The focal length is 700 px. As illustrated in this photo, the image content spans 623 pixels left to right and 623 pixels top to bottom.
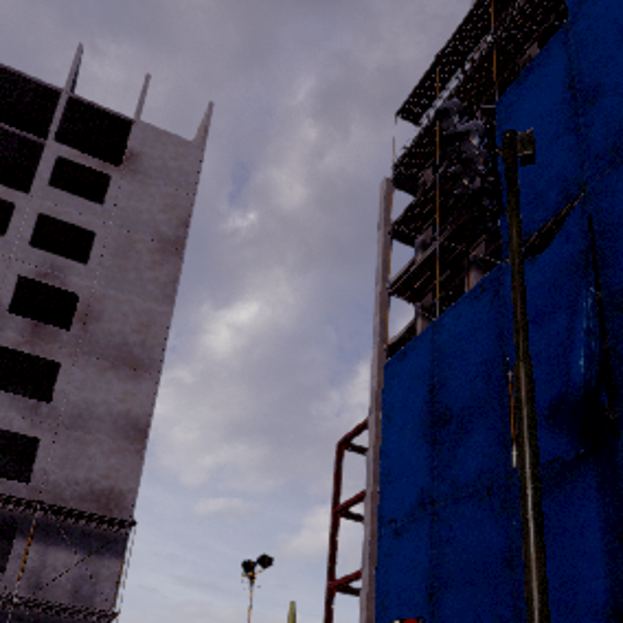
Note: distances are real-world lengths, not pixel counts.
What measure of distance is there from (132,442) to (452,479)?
16.1 meters

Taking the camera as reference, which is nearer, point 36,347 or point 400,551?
point 400,551

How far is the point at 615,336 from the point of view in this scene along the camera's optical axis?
19184mm

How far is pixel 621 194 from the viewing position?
21.2 meters

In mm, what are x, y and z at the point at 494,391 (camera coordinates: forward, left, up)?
(23240, -6078, -2762)

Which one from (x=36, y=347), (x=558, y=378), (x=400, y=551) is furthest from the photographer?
(x=36, y=347)

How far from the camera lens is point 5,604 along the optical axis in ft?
86.3

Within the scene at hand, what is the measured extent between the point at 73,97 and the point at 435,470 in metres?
30.3

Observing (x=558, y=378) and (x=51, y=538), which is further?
(x=51, y=538)

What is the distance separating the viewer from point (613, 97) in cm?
2331

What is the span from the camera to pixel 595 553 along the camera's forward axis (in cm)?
1679

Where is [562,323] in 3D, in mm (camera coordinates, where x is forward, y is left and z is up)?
(20911, -7343, -492)

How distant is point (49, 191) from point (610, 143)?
89.6ft

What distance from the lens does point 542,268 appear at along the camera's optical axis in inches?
899

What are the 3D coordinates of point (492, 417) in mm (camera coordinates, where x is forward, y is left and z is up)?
(22817, -5942, -3578)

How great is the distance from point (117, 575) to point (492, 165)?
911 inches

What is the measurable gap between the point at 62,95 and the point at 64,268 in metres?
11.4

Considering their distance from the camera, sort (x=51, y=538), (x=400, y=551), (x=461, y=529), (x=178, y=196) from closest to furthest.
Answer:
(x=461, y=529) → (x=400, y=551) → (x=51, y=538) → (x=178, y=196)

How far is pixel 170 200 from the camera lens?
4128 cm

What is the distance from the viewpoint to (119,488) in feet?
102

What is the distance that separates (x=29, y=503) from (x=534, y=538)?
2372cm

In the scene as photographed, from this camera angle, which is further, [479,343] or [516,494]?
[479,343]

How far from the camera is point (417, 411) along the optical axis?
27.4 metres
